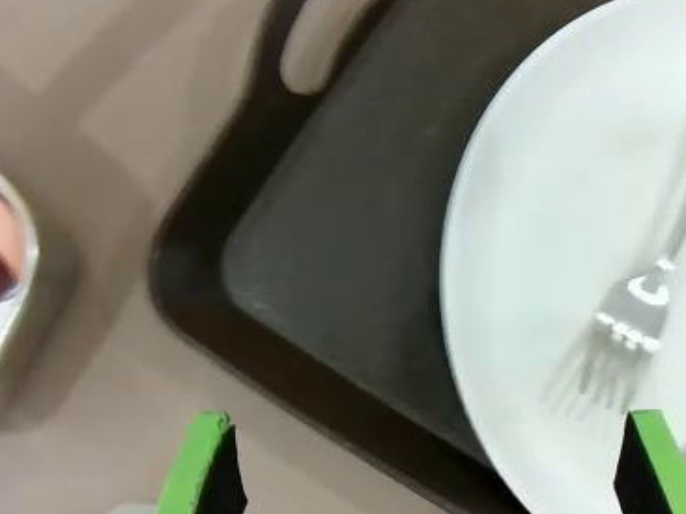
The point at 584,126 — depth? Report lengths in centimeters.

24.9

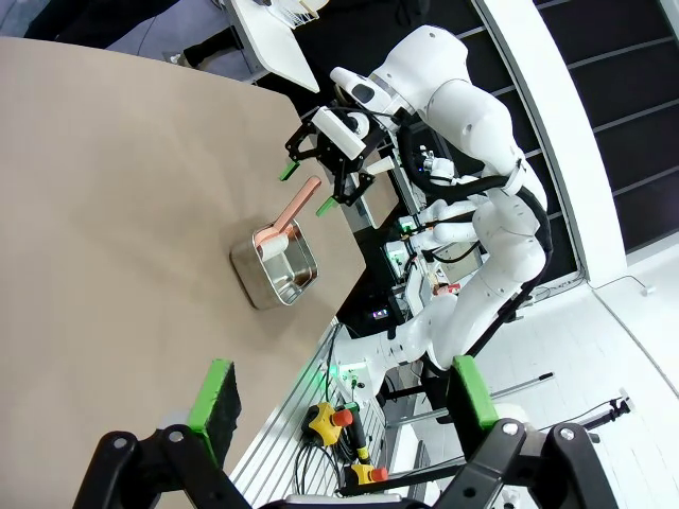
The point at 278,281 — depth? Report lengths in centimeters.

68.5

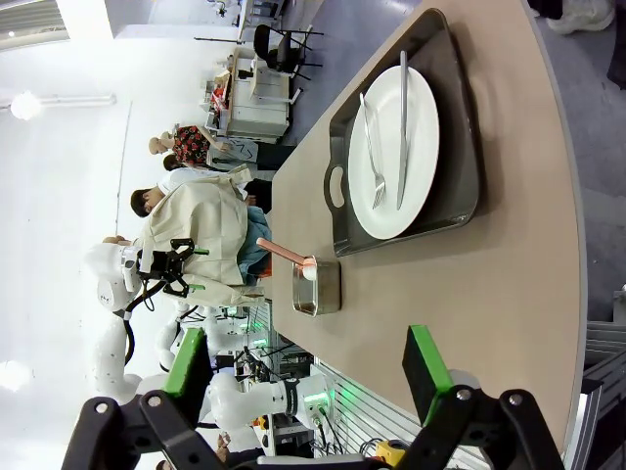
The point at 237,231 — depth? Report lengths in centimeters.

189.6

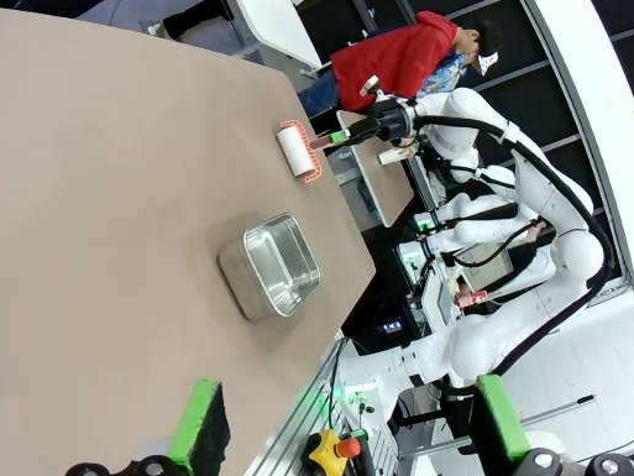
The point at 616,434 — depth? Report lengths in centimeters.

252.0

